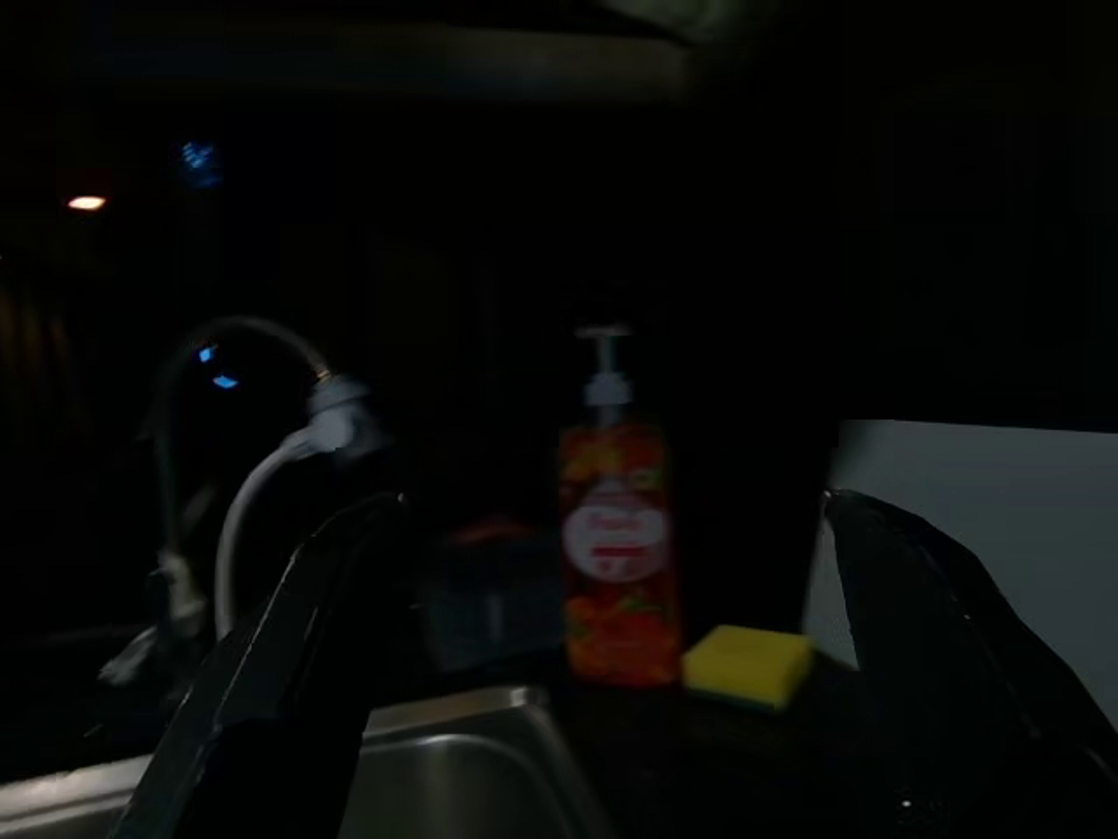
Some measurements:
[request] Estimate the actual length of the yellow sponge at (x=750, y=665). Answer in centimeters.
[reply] Maybe 8.9 centimeters.
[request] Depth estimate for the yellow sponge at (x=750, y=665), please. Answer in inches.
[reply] The depth is 19.1 inches.
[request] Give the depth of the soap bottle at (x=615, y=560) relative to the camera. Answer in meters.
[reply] 0.502 meters.
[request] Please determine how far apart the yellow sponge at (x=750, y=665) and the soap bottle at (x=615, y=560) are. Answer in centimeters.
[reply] I'd say 11.7 centimeters.
